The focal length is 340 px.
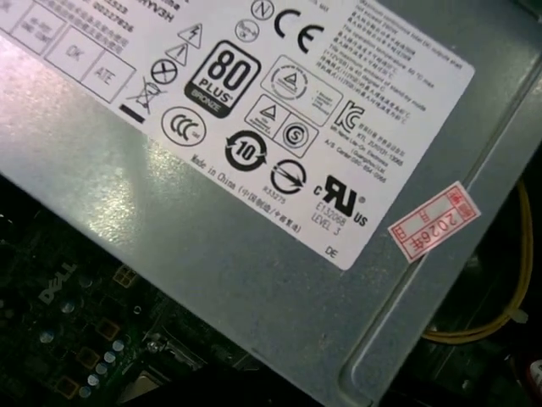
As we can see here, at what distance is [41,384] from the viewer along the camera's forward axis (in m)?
0.18

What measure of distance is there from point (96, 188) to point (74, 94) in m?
0.02

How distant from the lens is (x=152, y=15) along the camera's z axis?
0.188ft

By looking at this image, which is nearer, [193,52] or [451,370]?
[193,52]

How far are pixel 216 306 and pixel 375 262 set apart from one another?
27 millimetres

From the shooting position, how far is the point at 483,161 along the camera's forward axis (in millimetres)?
57

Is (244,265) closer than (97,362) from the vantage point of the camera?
Yes

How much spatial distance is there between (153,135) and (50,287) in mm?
180

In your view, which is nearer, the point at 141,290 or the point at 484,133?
the point at 484,133

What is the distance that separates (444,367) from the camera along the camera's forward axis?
0.20 metres

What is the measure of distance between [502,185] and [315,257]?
35mm

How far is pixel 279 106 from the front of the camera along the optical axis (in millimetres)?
57

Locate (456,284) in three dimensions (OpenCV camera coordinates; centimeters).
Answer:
(11.8, 4.8, 21.1)

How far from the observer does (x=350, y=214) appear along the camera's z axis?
0.183ft

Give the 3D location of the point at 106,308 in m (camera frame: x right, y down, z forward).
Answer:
(-0.093, 0.057, 0.190)

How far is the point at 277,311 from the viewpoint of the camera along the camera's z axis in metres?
0.05

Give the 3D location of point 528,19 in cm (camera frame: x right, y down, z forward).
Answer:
(4.7, -3.4, 6.0)

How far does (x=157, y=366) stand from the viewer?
187mm

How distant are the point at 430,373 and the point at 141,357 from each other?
171 millimetres

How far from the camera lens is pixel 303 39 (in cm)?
5.8
